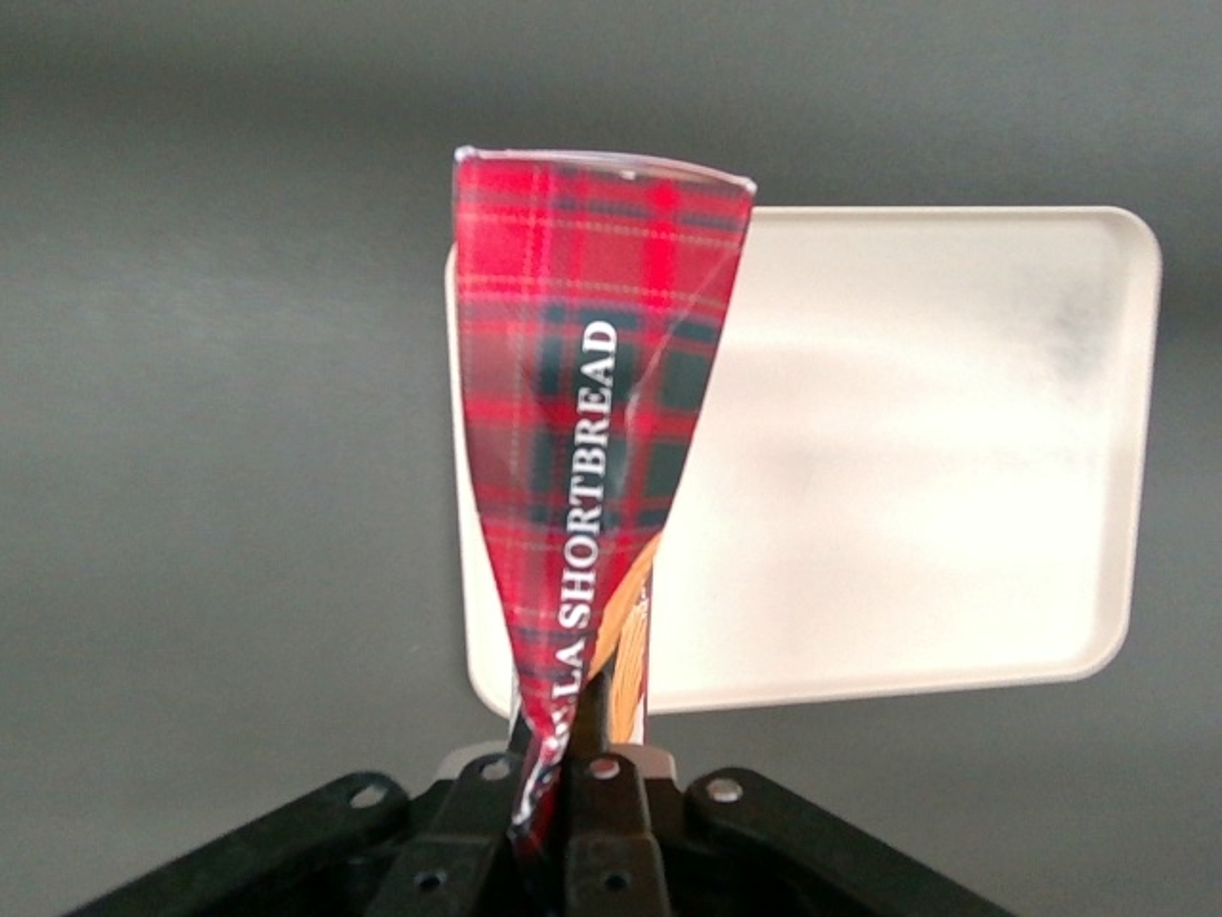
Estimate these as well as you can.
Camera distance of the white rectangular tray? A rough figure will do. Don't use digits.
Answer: sixteen inches
